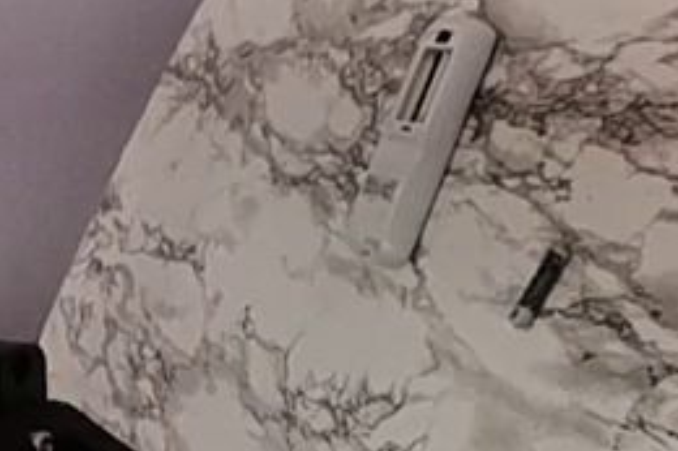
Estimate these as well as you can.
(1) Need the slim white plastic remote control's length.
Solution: Around 142 mm.
